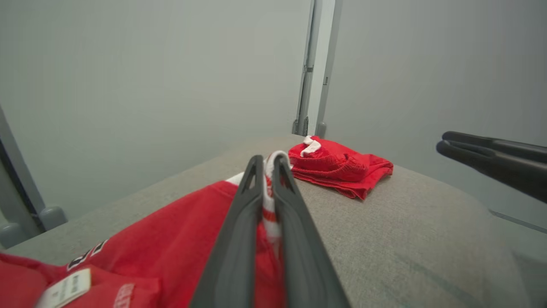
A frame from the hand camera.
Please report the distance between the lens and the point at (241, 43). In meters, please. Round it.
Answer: Approx. 0.70 m.
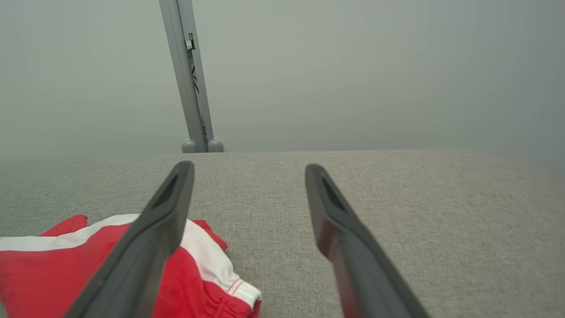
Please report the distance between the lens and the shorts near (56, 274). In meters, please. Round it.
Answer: Approx. 0.19 m.
